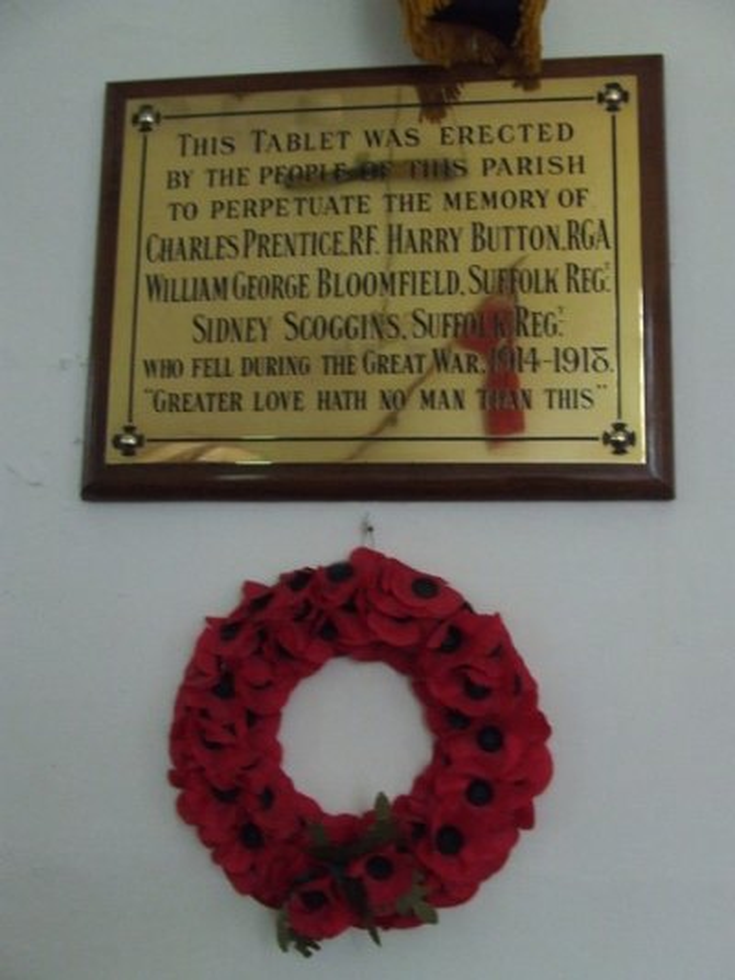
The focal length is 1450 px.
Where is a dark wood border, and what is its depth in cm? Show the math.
Position in the image: (397, 475)
Endpoints: (94, 376), (667, 309)
Span in the image = √((667 - 94)² + (376 - 309)²) = 577 px
Real span ≈ 54.7 cm
Depth = focal length · real span / span in the image = 1450 · 54.7 / 577 = 137.5 cm
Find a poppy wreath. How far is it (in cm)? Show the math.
Position in the image: (392, 831)
Endpoints: (337, 934), (377, 552)
Span in the image = √((377 - 337)² + (934 - 552)²) = 384 px
Real span ≈ 34.8 cm
Depth = focal length · real span / span in the image = 1450 · 34.8 / 384 = 131.4 cm
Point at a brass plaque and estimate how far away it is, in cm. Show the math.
Position in the image: (381, 289)
Endpoints: (100, 300), (662, 273)
Span in the image = √((662 - 100)² + (300 - 273)²) = 563 px
Real span ≈ 54.5 cm
Depth = focal length · real span / span in the image = 1450 · 54.5 / 563 = 140.4 cm
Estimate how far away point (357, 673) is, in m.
1.37
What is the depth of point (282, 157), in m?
1.44
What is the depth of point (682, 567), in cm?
134.7
